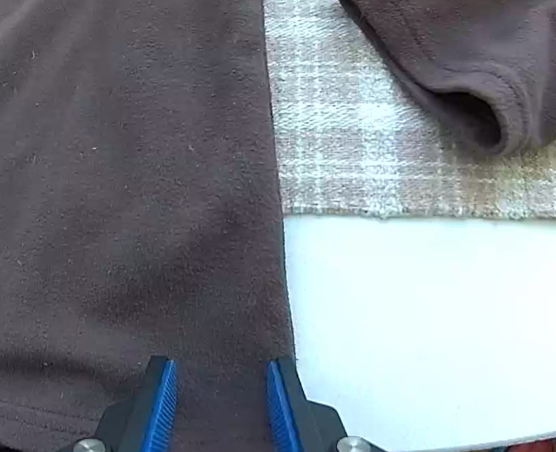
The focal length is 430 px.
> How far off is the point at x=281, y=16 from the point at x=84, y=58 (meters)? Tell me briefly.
roughly 0.079m
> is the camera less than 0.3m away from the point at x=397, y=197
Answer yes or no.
Yes
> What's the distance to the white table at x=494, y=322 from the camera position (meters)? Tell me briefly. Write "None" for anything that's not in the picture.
Close to 0.130m.
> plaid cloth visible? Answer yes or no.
Yes
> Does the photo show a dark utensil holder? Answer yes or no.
No
